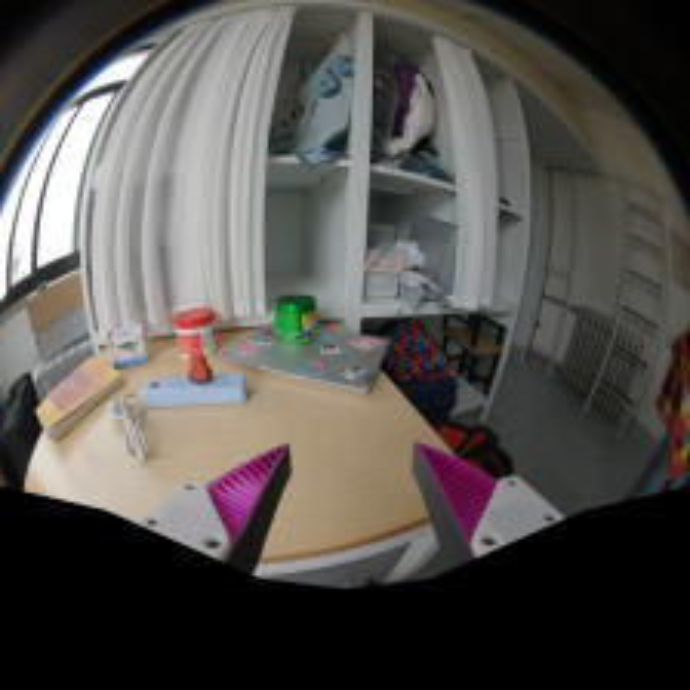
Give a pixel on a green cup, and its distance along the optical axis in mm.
(294, 315), 533 mm
